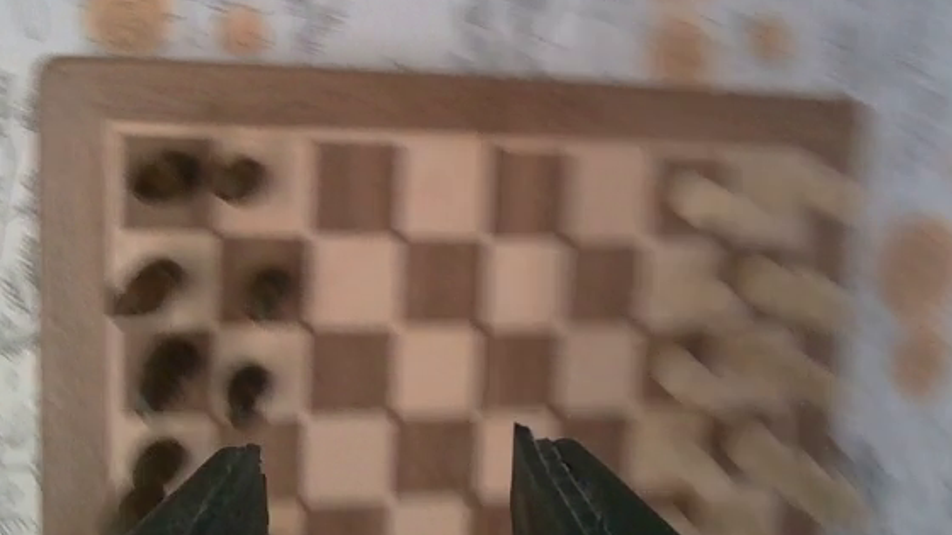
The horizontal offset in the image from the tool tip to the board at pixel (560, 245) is 5.2 centimetres right.
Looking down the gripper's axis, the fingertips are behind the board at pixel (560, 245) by 15.3 centimetres.
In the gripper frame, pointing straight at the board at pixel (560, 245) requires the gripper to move down.
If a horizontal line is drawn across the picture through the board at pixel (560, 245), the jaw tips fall below it.
